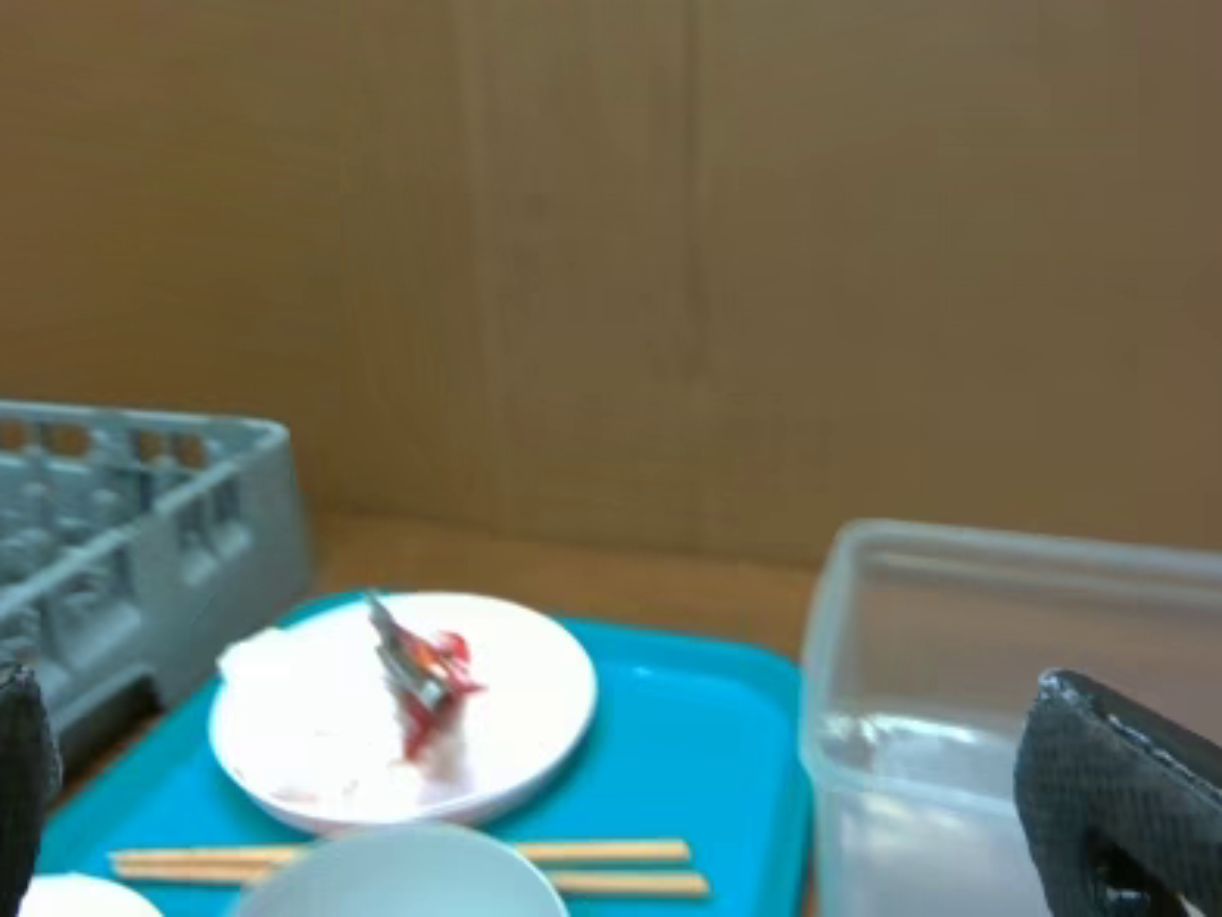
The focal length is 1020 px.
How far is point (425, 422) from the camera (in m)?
0.725
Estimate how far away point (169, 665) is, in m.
0.535
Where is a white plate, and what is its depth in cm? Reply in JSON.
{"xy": [300, 725], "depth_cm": 49.6}
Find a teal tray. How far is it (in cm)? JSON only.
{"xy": [681, 771], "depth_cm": 46.1}
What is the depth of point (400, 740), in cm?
44.0
